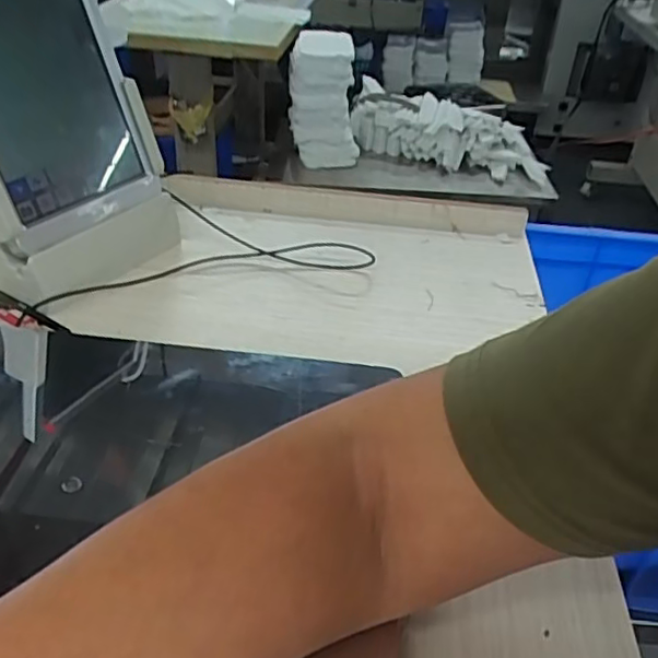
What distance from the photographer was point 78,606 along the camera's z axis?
22.6 centimetres

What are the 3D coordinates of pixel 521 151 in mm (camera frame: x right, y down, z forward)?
(492, -453, 1690)

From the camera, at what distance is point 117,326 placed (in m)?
0.486

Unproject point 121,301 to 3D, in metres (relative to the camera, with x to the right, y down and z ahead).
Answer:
(-0.159, -0.021, 0.509)

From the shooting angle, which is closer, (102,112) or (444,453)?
(444,453)

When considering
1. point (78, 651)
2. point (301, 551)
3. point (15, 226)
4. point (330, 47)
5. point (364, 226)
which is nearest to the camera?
point (78, 651)

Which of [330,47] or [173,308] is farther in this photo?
[330,47]

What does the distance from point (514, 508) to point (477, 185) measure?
1.448m

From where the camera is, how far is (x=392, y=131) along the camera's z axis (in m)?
1.673

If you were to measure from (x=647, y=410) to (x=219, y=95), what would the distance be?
2.630 meters

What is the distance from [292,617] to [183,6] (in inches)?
73.28

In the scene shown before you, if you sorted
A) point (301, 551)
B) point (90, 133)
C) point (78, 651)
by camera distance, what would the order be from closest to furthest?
point (78, 651)
point (301, 551)
point (90, 133)

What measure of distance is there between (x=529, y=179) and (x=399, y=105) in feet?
1.235

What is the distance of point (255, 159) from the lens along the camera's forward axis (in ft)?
9.316

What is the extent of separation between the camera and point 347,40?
1.496 meters

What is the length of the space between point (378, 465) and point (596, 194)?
2.617 meters

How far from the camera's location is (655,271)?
0.238 metres

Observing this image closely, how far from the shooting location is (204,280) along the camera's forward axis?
546 mm

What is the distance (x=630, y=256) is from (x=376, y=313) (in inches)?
15.38

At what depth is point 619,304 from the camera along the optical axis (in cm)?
23.7

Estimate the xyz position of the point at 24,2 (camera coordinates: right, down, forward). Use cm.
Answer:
(-22.0, -23.6, 48.0)

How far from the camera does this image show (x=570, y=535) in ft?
0.813

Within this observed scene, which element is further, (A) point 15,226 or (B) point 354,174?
(B) point 354,174
